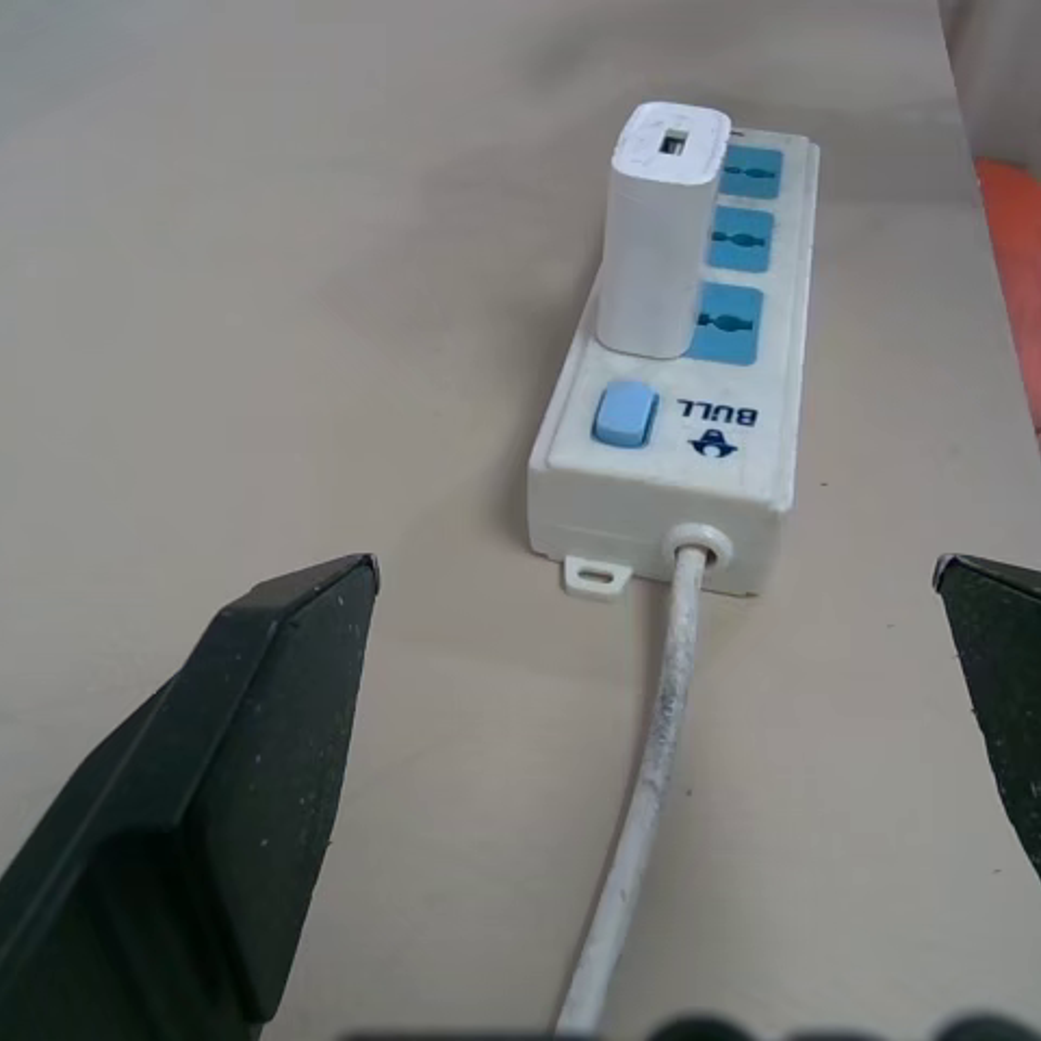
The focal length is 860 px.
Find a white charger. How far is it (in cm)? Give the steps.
Location: (660, 228)
Opposite edges: (632, 355), (678, 105)
Size in pixels = sqrt((678 - 632)**2 + (355 - 105)**2) = 254 px
True size ~ 5.5 cm
Distance from the camera = focal length * true size / size in pixels = 860 * 5.5 / 254 = 18.6 cm
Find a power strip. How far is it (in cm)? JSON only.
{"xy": [701, 413], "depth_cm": 19.5}
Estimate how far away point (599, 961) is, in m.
0.15
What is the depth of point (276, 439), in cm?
23.4
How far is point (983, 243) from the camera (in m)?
0.31
